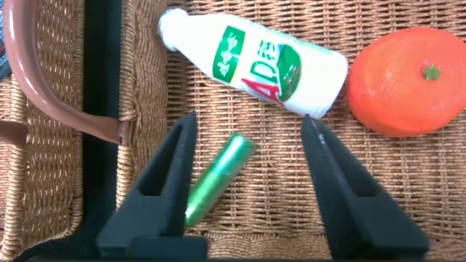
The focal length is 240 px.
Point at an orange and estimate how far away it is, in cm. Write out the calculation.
Position in the image: (406, 82)
Edge pixels: (406, 29), (406, 136)
Span in the image = 136 - 29 = 107 px
Actual span ≈ 7.1 cm
Depth = focal length × actual span / span in the image = 240 × 7.1 / 107 = 15.9 cm
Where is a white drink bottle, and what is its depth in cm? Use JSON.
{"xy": [287, 70], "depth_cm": 16.1}
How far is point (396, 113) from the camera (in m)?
0.152
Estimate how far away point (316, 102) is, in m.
0.167
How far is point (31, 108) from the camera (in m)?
0.179
